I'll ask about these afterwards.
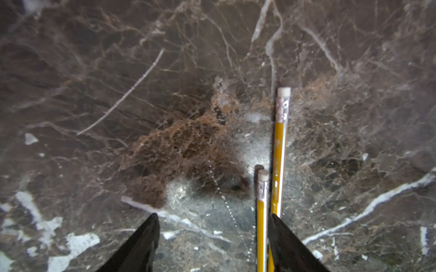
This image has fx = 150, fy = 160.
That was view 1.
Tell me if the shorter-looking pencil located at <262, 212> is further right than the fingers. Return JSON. {"value": true}
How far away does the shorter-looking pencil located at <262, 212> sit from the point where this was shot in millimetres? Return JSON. {"value_mm": 113}
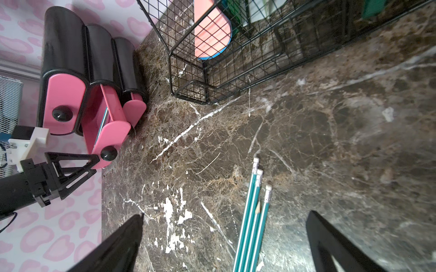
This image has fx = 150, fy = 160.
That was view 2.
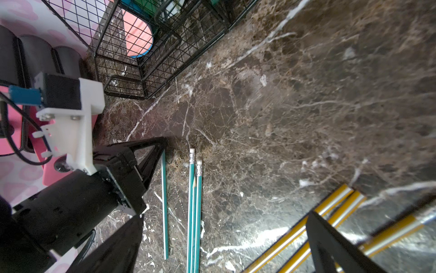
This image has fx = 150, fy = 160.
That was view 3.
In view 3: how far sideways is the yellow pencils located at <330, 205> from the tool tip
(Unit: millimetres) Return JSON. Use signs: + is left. {"left_mm": -92}
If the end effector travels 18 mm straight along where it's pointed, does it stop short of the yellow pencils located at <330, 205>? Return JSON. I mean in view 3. {"value": true}
